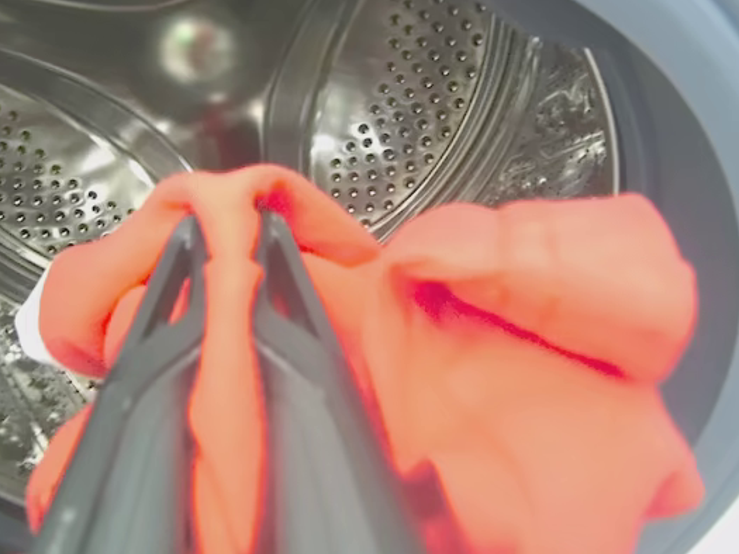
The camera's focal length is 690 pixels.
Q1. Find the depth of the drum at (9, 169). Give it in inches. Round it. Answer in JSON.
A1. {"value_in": 21}

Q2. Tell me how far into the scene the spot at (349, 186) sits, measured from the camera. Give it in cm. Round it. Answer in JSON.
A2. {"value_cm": 61}

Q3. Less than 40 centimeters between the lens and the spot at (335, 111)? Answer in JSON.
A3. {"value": false}

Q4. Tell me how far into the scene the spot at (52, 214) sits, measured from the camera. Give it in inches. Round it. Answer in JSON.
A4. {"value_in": 21}

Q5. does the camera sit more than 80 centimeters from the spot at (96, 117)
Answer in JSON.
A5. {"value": false}

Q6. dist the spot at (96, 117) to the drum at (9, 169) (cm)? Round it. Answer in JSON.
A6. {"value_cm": 9}

